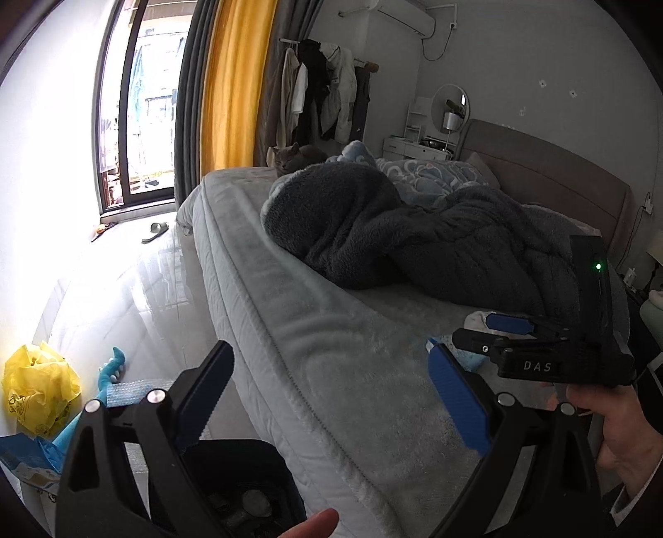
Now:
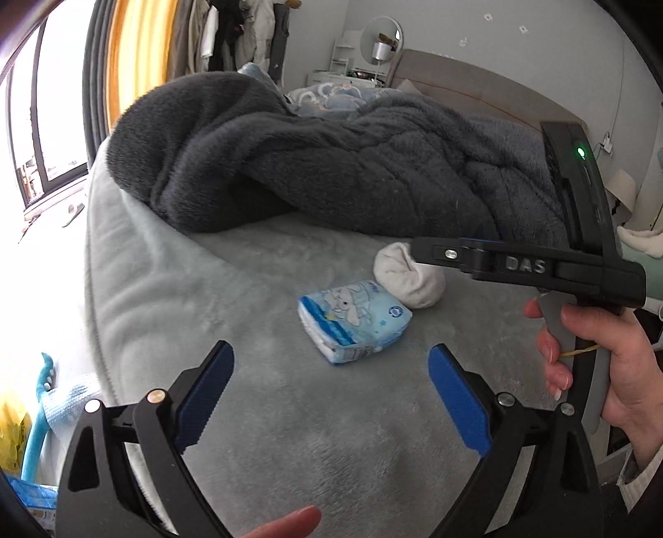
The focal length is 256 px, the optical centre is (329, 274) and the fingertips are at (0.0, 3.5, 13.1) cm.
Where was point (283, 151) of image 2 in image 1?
[417, 245]
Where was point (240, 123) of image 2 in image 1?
[392, 221]
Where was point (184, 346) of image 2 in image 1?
[362, 360]
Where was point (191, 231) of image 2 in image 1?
[345, 286]
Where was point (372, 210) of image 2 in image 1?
[463, 288]
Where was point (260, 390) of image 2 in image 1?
[411, 385]
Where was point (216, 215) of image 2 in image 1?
[363, 278]
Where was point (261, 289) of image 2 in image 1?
[403, 331]
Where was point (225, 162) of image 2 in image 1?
[382, 246]
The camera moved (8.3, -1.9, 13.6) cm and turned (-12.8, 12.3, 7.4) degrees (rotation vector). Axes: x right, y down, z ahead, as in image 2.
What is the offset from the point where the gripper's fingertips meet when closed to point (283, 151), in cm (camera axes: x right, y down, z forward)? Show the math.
Same point in image 1: (417, 245)
Lens distortion: too large to triangulate
Depth by eye: about 21.6 cm
Right of the camera: about -4.3 cm
Down from the camera: about -11.4 cm
From the fingertips = (right, down, depth) - fingertips = (-4.3, -11.4, 21.6) - (0.0, 3.5, 13.1) = (-4.3, -14.9, 8.5) cm
Between the fingers? no
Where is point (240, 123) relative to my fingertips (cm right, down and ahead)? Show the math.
Same point in image 1: (392, 221)
Lens distortion: too large to triangulate
Depth by eye: about 19.5 cm
Right of the camera: about -8.2 cm
Down from the camera: about -13.8 cm
From the fingertips = (right, down, depth) - fingertips = (-8.2, -13.8, 19.5) - (0.0, 3.5, 13.1) = (-8.2, -17.3, 6.4) cm
Between the fingers? no
